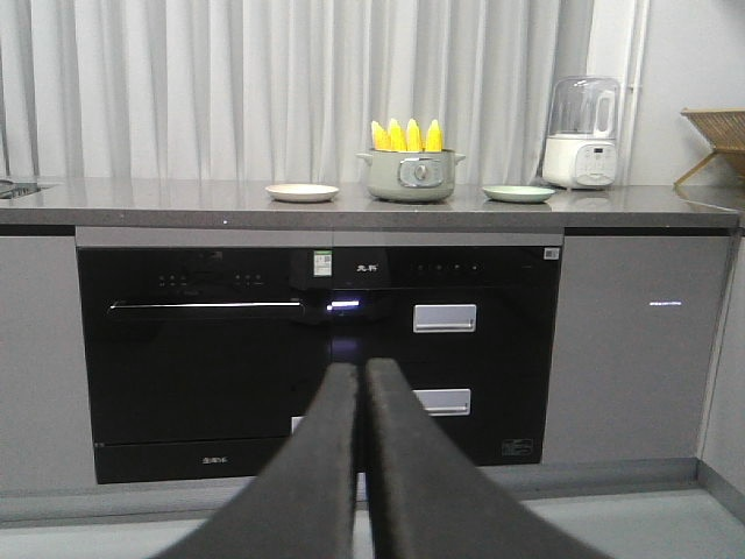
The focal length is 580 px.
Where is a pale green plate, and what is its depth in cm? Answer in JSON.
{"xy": [520, 193], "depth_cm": 156.6}
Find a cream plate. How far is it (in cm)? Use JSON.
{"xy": [300, 192], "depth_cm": 159.9}
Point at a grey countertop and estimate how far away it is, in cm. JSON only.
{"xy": [652, 209], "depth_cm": 155.3}
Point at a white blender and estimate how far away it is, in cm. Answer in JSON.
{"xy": [581, 133], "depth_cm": 192.2}
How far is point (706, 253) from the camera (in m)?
1.523
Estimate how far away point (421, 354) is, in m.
1.503
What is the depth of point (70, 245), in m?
1.317
